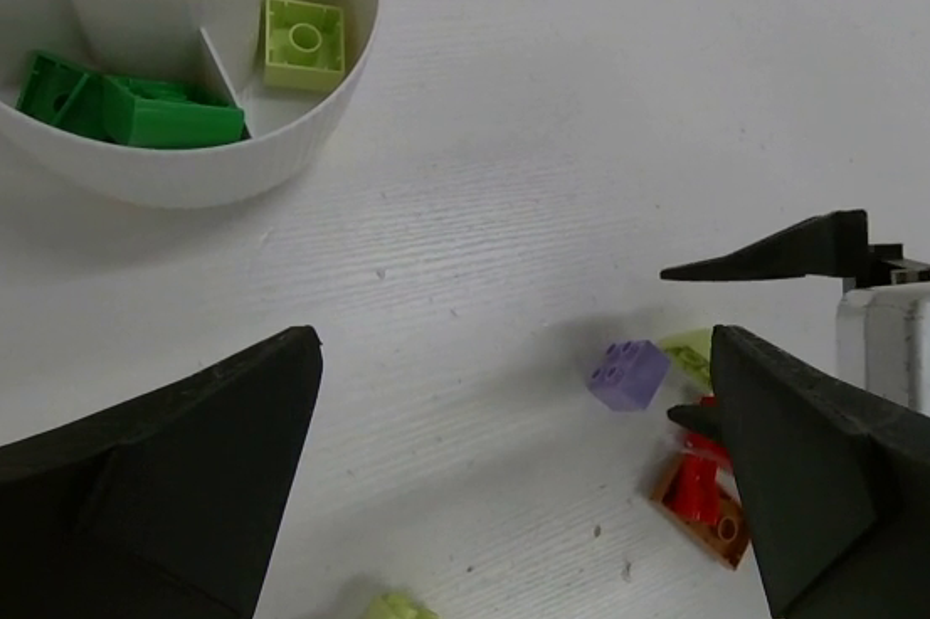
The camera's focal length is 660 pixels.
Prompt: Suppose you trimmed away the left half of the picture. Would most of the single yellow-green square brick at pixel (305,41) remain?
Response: no

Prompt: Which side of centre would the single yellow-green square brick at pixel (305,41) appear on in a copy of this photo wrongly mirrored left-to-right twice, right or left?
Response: left

